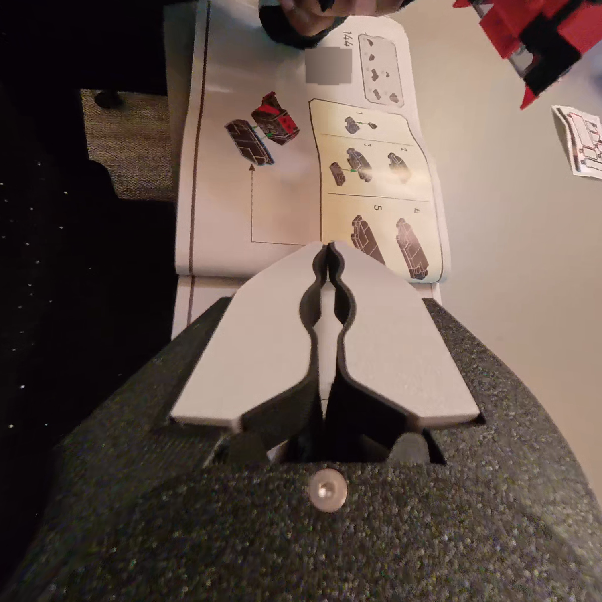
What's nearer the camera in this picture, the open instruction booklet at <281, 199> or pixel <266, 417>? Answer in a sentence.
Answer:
Pixel <266, 417> is the nearer one.
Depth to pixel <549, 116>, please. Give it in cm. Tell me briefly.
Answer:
Depth: 21.7 cm.
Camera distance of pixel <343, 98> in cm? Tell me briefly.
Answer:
17.4 cm or so.
